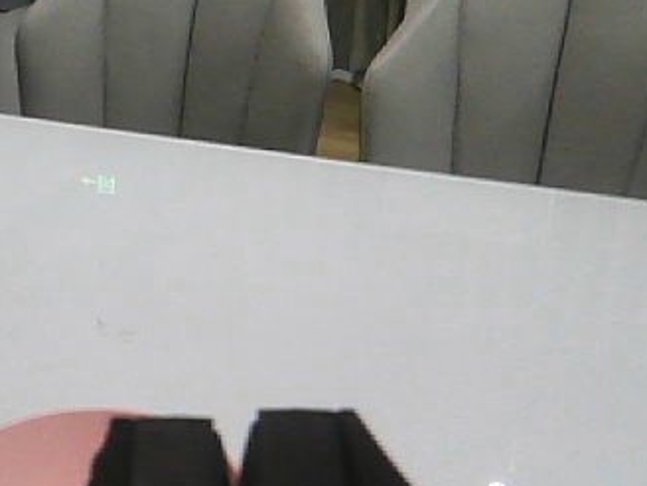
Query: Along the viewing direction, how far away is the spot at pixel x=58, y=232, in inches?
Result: 29.8 in.
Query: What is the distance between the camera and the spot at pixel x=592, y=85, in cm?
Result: 132.8 cm.
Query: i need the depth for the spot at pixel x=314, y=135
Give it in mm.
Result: 1357 mm.
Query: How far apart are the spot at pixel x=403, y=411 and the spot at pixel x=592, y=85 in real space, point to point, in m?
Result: 0.870 m.
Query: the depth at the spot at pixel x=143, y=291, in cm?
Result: 67.8 cm.
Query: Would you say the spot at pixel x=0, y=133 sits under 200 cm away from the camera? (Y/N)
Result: Y.
